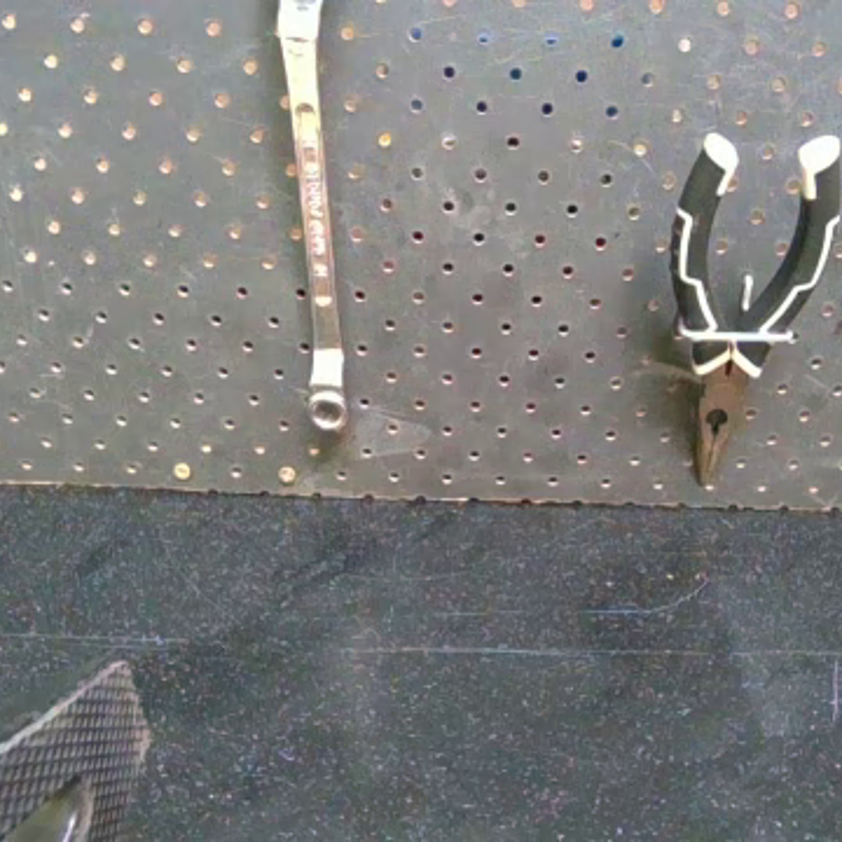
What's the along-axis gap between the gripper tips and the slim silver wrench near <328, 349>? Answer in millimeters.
245 millimeters.
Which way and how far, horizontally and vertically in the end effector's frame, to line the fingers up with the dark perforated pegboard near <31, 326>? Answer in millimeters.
223 millimeters left, 39 millimeters down.
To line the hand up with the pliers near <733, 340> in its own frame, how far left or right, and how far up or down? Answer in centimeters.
8.4 centimeters right, 3.1 centimeters down.
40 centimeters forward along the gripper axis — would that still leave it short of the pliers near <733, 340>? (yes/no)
No.
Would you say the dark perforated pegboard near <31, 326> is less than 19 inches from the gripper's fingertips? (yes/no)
Yes.
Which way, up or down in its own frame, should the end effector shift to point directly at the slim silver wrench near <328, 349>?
Down.
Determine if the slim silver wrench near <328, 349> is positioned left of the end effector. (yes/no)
Yes.
